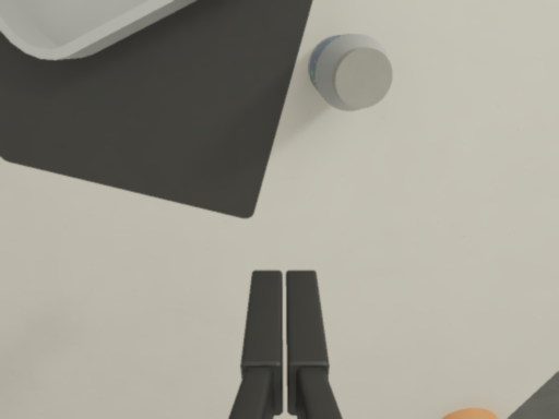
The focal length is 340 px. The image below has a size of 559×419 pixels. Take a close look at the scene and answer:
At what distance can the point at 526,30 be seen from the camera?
0.253 metres

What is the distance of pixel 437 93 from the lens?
10.73 inches

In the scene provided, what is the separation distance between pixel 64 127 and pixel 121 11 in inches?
4.22

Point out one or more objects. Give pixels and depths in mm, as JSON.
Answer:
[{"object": "bottle", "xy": [351, 73], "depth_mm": 176}]

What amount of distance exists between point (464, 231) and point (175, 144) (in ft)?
0.939

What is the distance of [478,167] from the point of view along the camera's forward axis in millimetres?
301

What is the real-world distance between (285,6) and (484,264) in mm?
310

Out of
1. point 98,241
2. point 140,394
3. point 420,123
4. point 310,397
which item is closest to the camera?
point 310,397

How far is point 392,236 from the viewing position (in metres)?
0.333

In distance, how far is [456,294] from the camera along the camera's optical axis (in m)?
0.366

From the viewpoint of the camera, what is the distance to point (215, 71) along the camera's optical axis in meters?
0.264

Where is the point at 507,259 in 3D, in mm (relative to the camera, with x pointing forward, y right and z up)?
(346, 234, -51)

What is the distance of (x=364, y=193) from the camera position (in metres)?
0.312

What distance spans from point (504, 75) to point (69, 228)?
408 mm

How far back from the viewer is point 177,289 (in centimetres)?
36.2

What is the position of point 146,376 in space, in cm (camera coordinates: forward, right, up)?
(42.4, -16.7, -21.2)

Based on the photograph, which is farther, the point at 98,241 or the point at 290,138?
the point at 98,241
